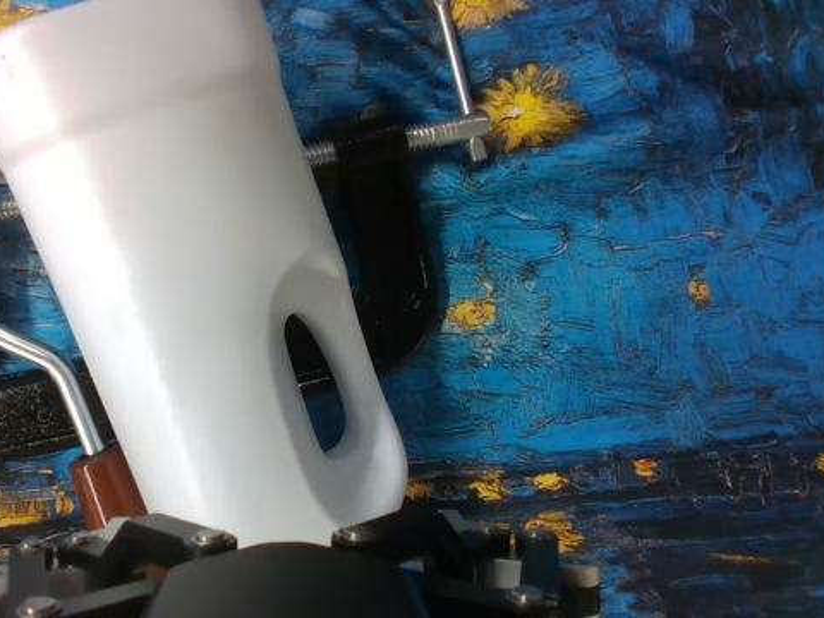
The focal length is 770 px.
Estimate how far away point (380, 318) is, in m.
0.414
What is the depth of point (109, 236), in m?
0.288
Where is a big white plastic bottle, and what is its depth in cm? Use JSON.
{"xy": [127, 96], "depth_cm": 27.9}
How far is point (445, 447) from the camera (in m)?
0.423
